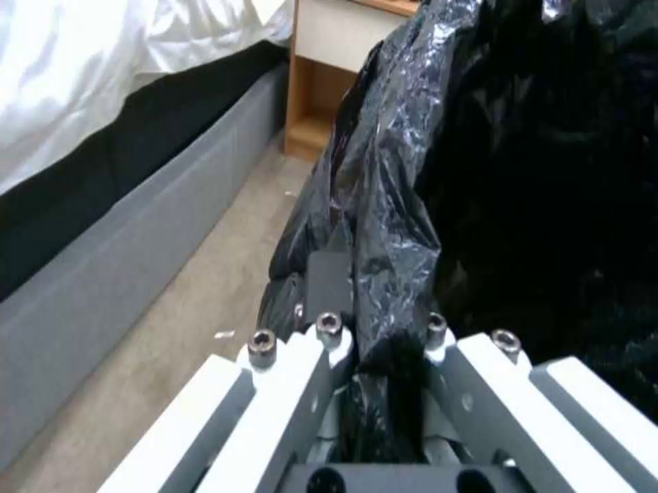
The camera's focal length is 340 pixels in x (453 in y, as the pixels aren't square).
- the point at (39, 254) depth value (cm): 45.6
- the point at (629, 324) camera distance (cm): 20.3
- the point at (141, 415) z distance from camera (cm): 56.5
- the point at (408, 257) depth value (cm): 9.9
